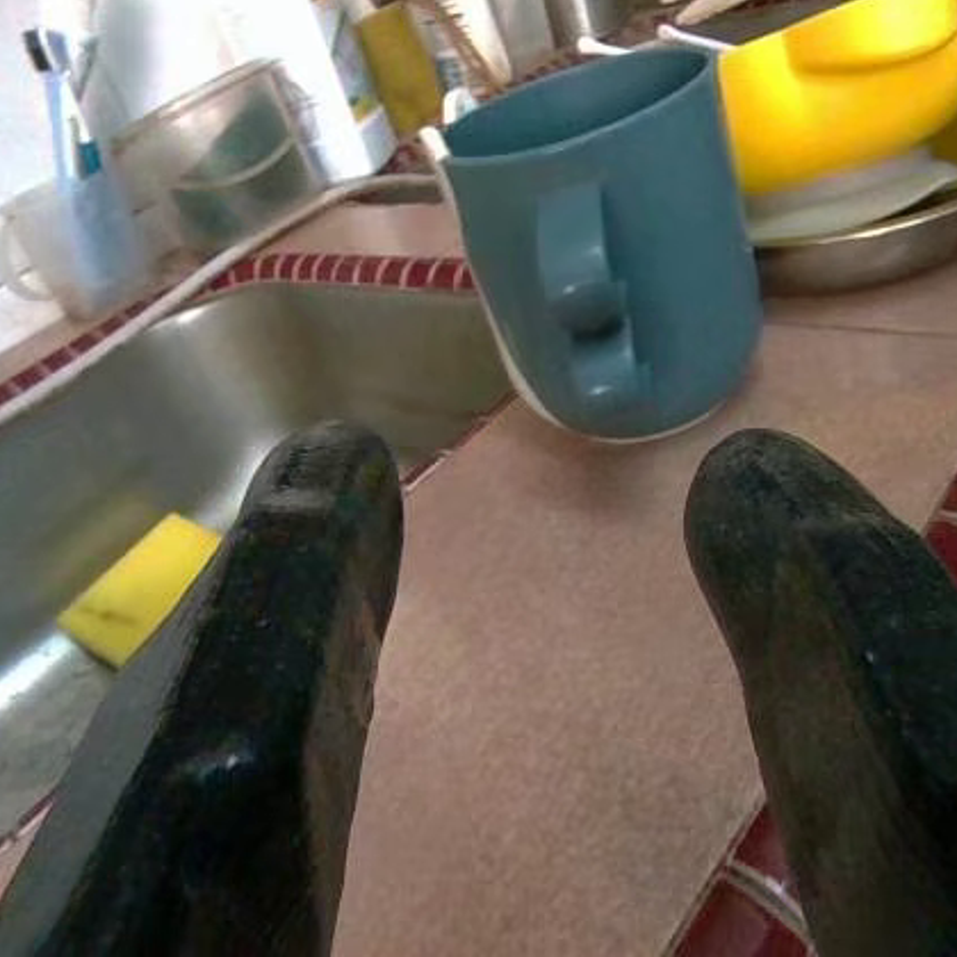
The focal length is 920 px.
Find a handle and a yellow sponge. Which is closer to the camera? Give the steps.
Handle: pixel (586, 297), depth ≈ 20.8 cm
Yellow sponge: pixel (115, 616), depth ≈ 52.7 cm
Comparison: 20.8 < 52.7
Closer: handle
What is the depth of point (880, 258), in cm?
29.0
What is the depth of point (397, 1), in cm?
75.3
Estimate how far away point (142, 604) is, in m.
0.530
